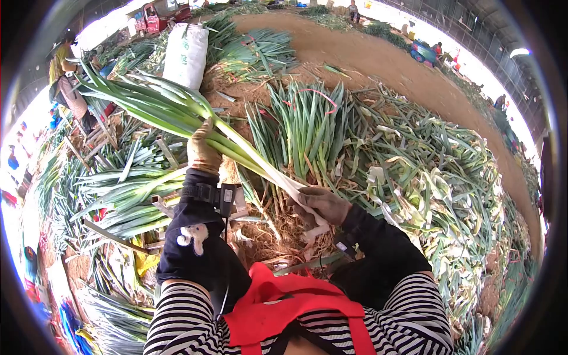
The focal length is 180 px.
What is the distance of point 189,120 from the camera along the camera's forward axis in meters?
0.365

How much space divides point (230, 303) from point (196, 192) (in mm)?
255

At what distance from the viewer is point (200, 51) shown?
1113 mm

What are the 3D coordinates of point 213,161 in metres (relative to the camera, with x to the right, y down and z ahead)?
(-0.138, -0.034, 0.365)

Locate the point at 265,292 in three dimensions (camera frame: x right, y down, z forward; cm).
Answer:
(-3.1, 28.0, 37.5)

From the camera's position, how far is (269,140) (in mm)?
1087

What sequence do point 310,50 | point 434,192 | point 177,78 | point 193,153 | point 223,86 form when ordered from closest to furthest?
1. point 193,153
2. point 434,192
3. point 177,78
4. point 223,86
5. point 310,50

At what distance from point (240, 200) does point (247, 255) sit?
0.314 meters

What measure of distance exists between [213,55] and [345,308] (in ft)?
6.211

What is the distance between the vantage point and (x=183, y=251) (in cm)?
26.4

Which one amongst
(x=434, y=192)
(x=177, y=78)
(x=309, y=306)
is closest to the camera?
(x=309, y=306)

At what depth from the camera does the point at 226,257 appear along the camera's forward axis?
327 millimetres

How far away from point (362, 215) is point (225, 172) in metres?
0.548

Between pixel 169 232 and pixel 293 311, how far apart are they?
0.253m

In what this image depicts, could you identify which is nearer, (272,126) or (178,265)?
(178,265)

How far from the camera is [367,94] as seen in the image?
1.456 meters

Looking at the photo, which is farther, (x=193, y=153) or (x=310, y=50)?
(x=310, y=50)

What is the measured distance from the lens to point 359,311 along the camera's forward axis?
21.7 cm

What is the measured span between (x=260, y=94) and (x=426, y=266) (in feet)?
4.888

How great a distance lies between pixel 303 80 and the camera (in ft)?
4.942

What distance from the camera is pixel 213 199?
1.127 ft

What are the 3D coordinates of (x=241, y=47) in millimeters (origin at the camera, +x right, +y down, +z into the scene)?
(-354, -1237, 1378)
